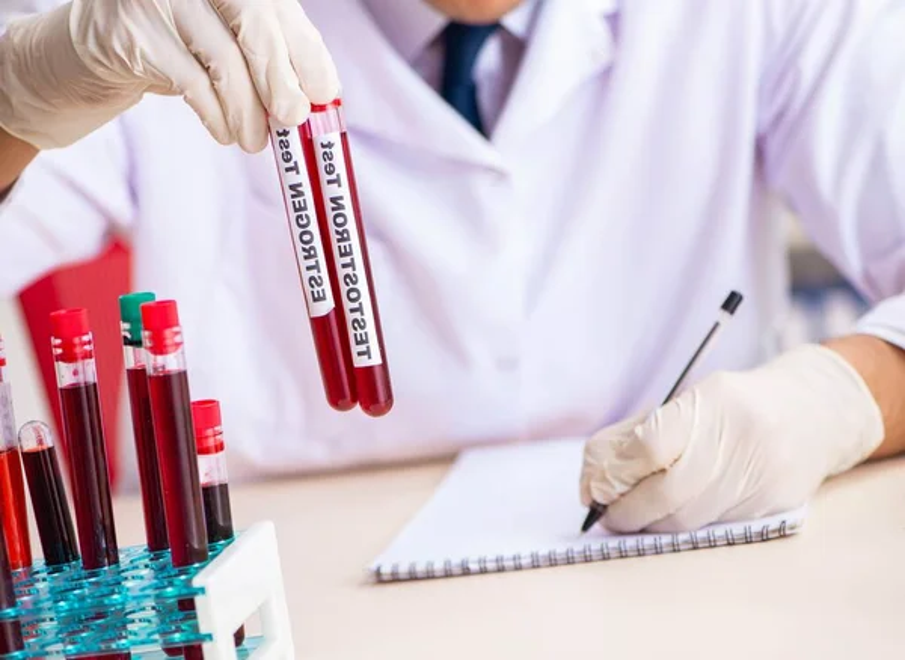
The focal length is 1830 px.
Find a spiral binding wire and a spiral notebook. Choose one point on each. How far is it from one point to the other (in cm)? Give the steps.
Spiral binding wire: at (585, 553), depth: about 80.6 cm
Spiral notebook: at (531, 520), depth: about 86.3 cm
Gap across the image: about 2.3 cm
Depth gap = 86.3 - 80.6 = 5.7 cm
Distance = sqrt(gap across the image^2 + depth gap^2) = sqrt(2.3^2 + 5.7^2) = 6.1 cm
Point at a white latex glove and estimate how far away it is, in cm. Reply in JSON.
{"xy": [735, 445], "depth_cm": 84.8}
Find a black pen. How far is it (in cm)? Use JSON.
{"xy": [684, 375], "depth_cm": 86.3}
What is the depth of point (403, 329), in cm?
110.7
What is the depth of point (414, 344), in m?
1.106
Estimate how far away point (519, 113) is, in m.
1.088
